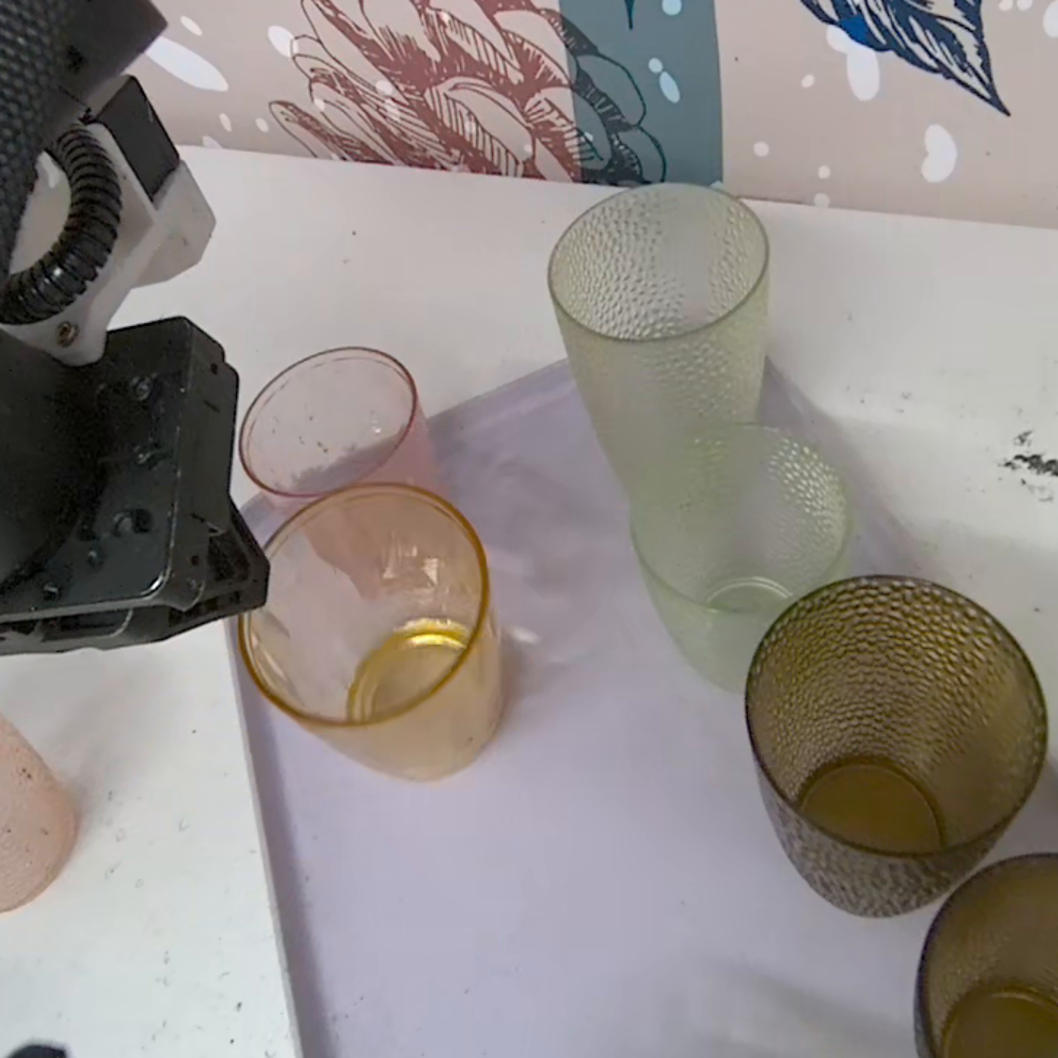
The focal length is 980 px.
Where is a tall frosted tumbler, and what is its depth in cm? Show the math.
Pixel: (659, 268)
Edge pixels: (637, 188), (703, 432)
Size in the image = sqrt((703 - 637)^2 + (432 - 188)^2) = 253 px
True size: about 9.4 cm
Distance from the camera = focal length * true size / size in the image = 980 * 9.4 / 253 = 36.4 cm
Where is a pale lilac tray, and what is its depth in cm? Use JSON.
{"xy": [572, 959], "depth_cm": 33.7}
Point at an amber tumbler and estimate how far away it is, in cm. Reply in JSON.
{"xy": [892, 693], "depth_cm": 32.0}
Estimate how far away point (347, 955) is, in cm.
35.2
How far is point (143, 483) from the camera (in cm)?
22.5
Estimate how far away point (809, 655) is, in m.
0.30
